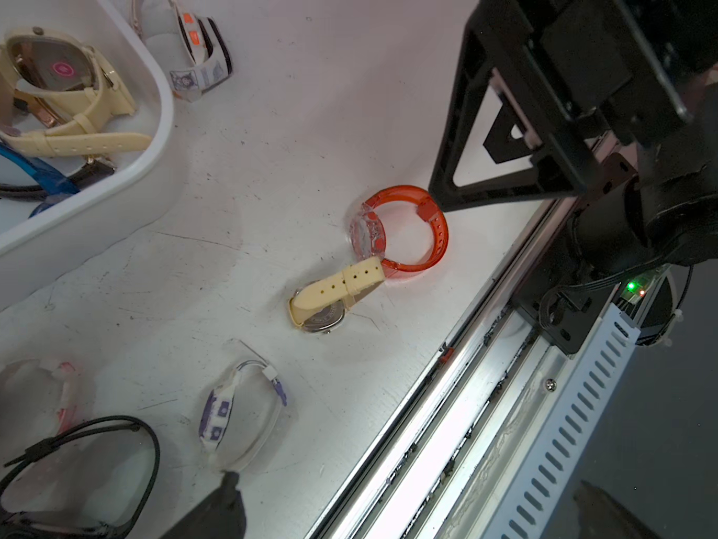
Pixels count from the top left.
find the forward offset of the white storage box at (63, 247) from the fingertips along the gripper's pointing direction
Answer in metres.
~0.117 metres
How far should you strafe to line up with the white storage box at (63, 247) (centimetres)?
18.1 centimetres to the left
